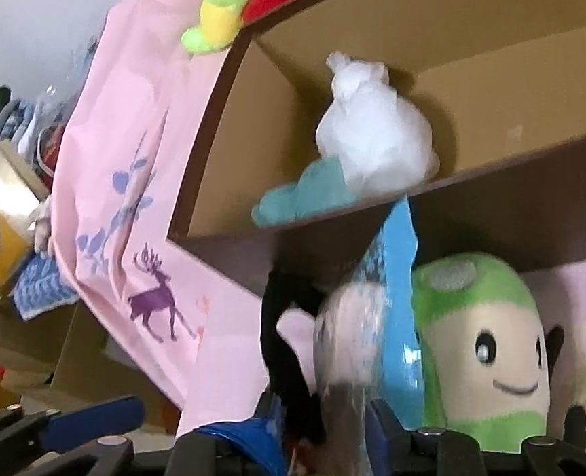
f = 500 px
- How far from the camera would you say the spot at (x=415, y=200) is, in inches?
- approx. 8.0 in
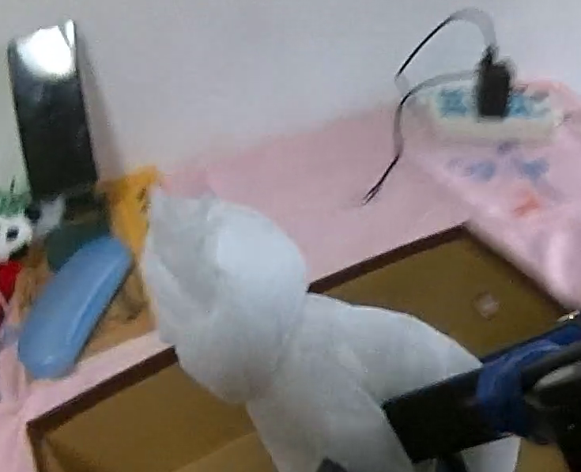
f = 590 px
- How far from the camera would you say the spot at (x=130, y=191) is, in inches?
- approx. 26.1 in
